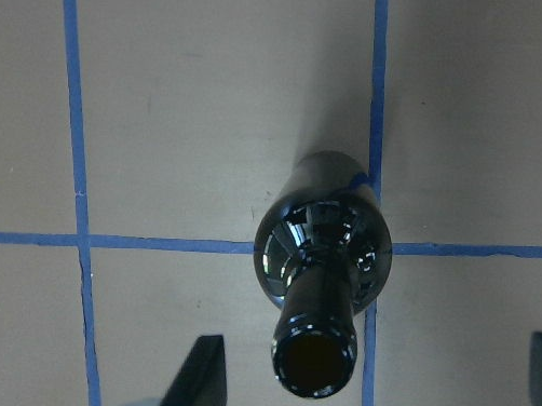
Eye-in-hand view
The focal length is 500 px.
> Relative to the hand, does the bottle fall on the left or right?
left
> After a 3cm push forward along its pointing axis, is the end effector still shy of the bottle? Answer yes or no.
yes
